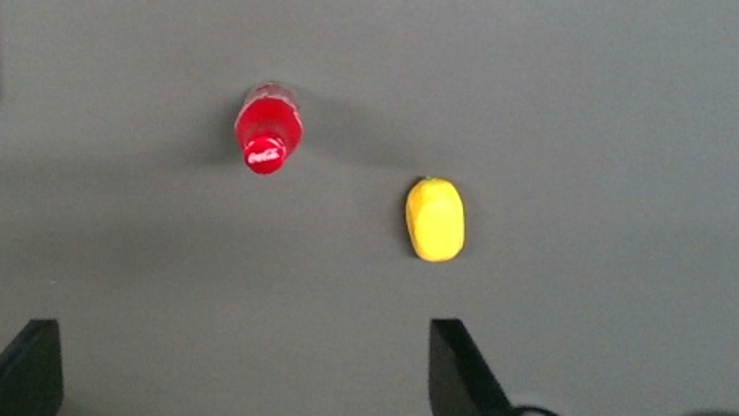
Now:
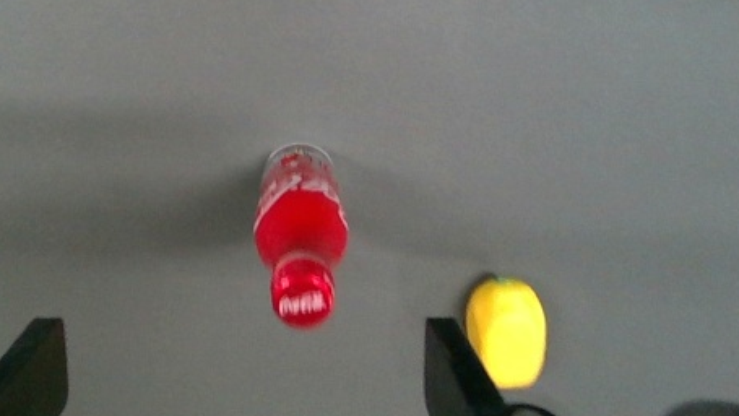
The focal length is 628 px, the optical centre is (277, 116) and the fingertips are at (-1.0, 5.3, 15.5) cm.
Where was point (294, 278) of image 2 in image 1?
[258, 140]
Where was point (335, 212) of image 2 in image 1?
[291, 112]
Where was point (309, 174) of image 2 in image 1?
[274, 92]
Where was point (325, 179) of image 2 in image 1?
[287, 96]
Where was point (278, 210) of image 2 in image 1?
[251, 109]
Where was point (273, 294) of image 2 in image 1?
[245, 155]
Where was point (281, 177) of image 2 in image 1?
[254, 95]
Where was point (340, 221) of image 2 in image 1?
[295, 119]
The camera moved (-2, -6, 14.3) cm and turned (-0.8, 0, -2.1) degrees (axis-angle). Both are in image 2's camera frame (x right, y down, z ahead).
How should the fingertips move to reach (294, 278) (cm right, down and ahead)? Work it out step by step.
Match in image 1: (258, 140)
Lens distortion: small
Corrected for the turn = (258, 140) rotated by (0.8, 0, 2.1) degrees = (257, 131)
Disparity in y = 131 - 278 = -147 px
Pixels from centre = 131 - 116 = 15 px
Depth = (focal length · move down - pixels from centre · move ahead) / disparity = (628 · (-6) - 15 · 14.3) / (-147) = (-3768 - 214.5) / (-147) = -3982.5 / (-147) = 27.1 cm
Right of the camera = (x - centre x) · depth / focal length = (294 - 277) · 27.1 / 628 = 0.7 cm
Down from the camera = (y - centre y) · depth / focal length = (278 - 116) · 27.1 / 628 = 7.0 cm
Offset = (right, down, depth) - fingertips = (0.7, 7.0, 27.1) - (-1.0, 5.3, 15.5) = (1.7, 1.7, 11.6) cm
Between the fingers? no
